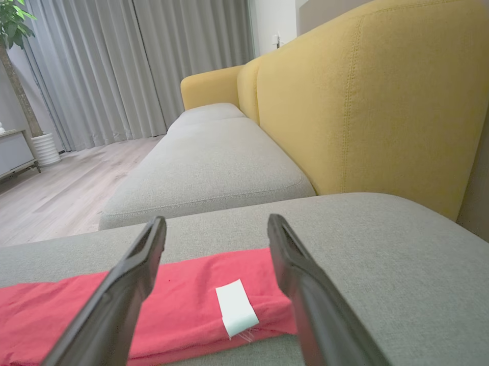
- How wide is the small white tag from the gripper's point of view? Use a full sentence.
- The real width of the small white tag is roughly 25 mm.
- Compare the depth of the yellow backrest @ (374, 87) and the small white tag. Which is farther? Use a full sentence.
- Between the yellow backrest @ (374, 87) and the small white tag, the one lying at greater depth is the yellow backrest.
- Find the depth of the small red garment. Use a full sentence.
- The small red garment is at a depth of 245 mm.
